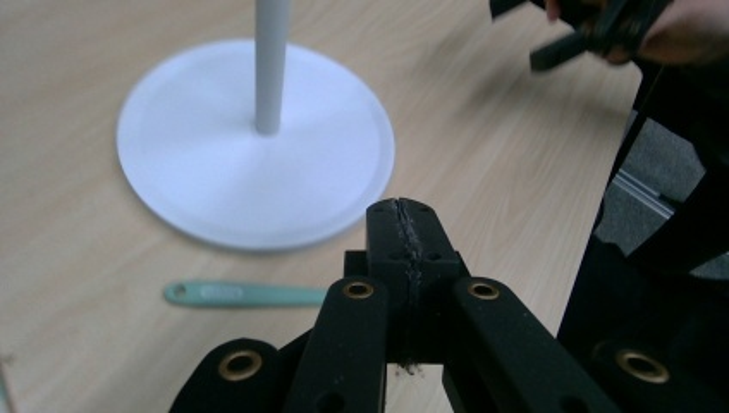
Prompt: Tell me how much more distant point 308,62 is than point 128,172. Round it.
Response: approx. 10 centimetres

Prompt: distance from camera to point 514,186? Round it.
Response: approx. 34 centimetres

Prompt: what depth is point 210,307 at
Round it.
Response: approx. 23 centimetres

